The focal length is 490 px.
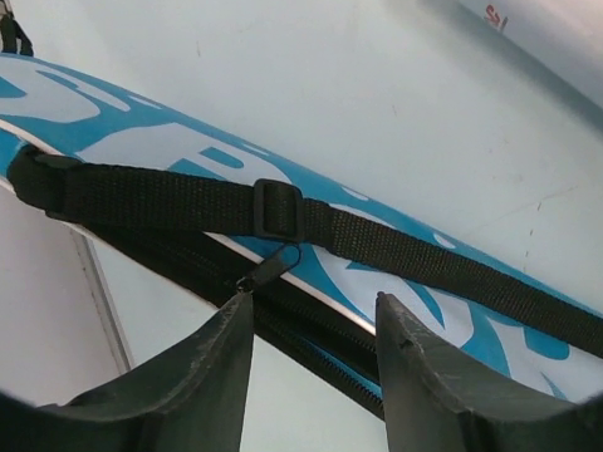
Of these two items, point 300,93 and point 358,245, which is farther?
point 300,93

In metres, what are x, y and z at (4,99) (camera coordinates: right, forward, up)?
(-0.116, 0.197, 0.049)

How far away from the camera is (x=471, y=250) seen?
0.344m

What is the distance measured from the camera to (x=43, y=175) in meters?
0.161

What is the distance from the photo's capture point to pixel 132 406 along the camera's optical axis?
2.61 inches

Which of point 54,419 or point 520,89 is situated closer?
point 54,419

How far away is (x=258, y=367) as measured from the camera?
406 millimetres

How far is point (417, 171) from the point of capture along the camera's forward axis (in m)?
0.366

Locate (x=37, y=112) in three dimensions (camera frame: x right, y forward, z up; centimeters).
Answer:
(-10.4, 19.8, 4.5)

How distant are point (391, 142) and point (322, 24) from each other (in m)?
0.108

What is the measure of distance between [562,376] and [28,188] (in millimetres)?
239

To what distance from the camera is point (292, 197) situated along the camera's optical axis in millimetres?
183

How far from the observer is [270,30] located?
39.9 cm

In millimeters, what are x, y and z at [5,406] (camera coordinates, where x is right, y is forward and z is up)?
(-23, 38, -14)

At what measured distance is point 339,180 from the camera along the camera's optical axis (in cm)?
38.3

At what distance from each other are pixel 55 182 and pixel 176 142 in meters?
0.084

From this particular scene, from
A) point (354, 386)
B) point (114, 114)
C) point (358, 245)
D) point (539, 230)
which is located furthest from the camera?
point (539, 230)

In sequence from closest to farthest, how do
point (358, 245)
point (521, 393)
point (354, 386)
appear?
1. point (521, 393)
2. point (354, 386)
3. point (358, 245)

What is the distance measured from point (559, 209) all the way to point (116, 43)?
39.0 cm

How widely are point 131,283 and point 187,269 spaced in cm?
29.4

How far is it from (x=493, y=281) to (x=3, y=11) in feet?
1.766

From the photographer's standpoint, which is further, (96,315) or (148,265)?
(96,315)

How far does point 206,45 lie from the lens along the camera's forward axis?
1.367ft
